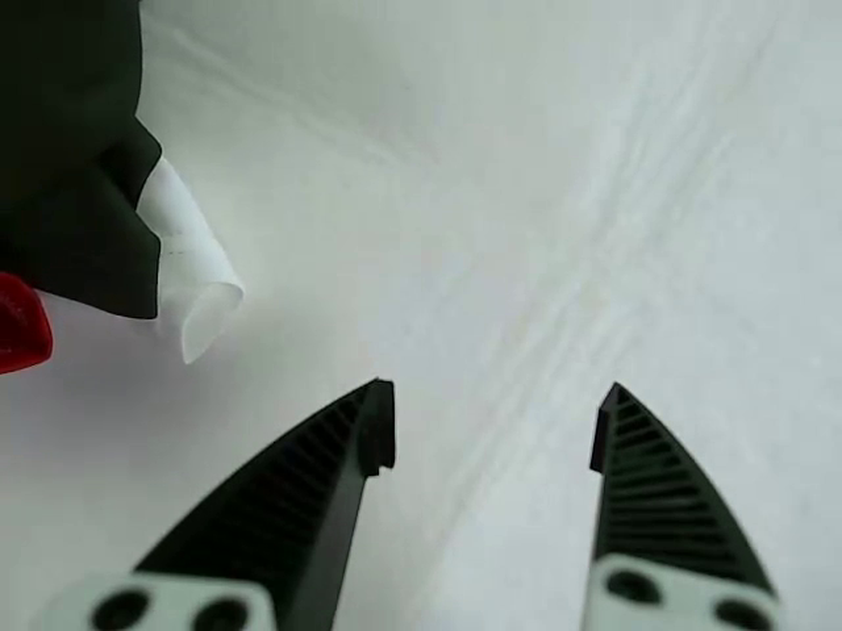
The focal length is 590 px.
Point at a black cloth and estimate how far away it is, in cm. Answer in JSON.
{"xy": [66, 146], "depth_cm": 15.8}
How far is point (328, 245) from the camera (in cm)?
20.5
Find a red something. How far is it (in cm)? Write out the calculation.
Location: (20, 322)
Edge pixels: (26, 284), (26, 367)
Span in pixels = 367 − 284 = 83 px
Real span ≈ 2.7 cm
Distance = focal length × real span ÷ span in pixels = 590 × 2.7 ÷ 83 = 19.2 cm
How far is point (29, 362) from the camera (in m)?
0.19
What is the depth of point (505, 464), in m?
0.22
